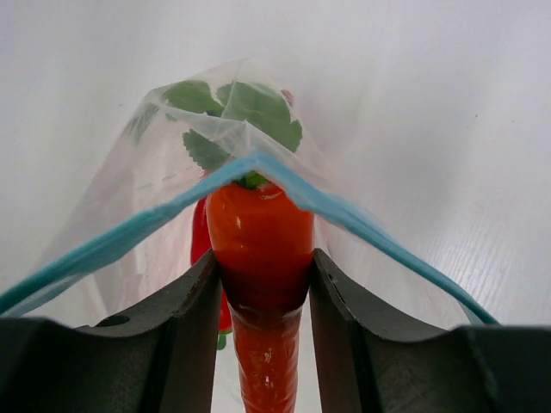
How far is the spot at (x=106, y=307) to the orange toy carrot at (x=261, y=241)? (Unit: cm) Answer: 25.5
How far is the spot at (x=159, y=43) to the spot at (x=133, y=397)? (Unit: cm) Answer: 30.3
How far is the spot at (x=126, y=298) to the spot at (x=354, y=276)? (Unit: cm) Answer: 20.0
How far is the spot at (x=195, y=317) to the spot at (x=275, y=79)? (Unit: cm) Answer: 22.3
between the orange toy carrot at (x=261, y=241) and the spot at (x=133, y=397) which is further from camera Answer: orange toy carrot at (x=261, y=241)
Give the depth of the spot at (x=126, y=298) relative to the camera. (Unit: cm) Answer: 29.9
